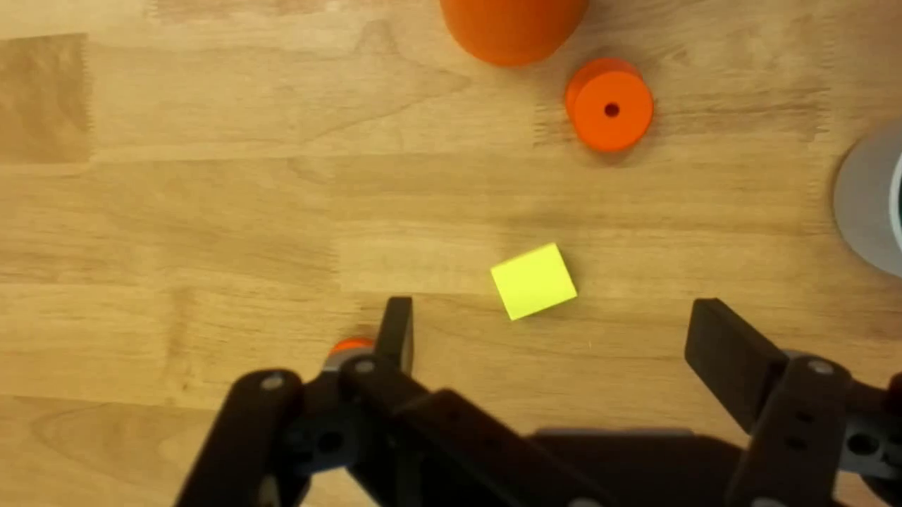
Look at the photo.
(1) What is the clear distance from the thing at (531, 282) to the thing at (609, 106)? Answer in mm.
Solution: ~48 mm.
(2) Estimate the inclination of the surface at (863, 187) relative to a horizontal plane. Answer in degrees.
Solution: ~77°.
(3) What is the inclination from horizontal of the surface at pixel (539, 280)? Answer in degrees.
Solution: ~1°.
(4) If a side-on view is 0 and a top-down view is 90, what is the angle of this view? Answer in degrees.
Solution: ~78°.
